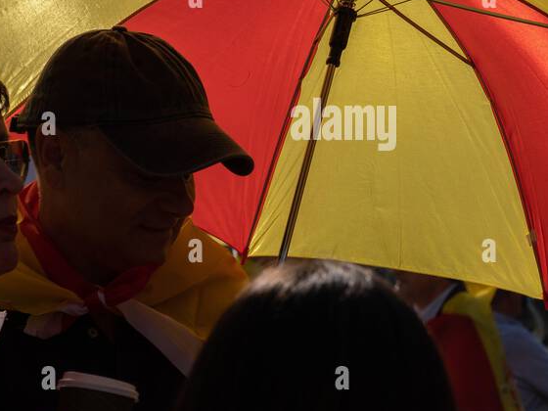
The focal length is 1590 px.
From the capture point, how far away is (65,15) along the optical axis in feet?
13.5

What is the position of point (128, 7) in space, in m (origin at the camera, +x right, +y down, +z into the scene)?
(-0.39, -0.53, 4.22)

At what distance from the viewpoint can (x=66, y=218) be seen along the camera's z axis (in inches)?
130

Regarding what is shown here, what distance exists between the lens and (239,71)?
4642 millimetres

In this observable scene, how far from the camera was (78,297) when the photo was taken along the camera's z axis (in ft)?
10.5

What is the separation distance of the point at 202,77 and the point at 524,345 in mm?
4097

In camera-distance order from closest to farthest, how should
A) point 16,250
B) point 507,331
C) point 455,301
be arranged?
point 16,250 < point 455,301 < point 507,331

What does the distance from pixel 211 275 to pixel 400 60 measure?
1.34m

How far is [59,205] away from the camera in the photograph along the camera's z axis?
3.30 m

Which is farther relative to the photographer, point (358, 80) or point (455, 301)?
point (455, 301)

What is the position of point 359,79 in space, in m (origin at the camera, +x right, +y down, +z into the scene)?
(0.25, -0.36, 4.55)

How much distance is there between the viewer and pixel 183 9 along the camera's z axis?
456 cm

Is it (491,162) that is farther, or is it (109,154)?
(491,162)

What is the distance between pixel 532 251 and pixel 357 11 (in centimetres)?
83

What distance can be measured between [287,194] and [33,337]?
1.58m

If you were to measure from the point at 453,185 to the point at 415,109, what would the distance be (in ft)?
0.80

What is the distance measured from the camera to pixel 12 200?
2.92m

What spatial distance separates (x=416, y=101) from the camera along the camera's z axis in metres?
4.50

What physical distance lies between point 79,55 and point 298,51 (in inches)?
56.0

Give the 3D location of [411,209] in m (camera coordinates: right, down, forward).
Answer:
(0.39, 0.01, 4.51)

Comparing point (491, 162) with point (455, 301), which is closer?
point (491, 162)

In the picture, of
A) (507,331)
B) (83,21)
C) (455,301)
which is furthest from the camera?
(507,331)

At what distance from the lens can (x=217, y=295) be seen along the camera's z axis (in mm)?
3396
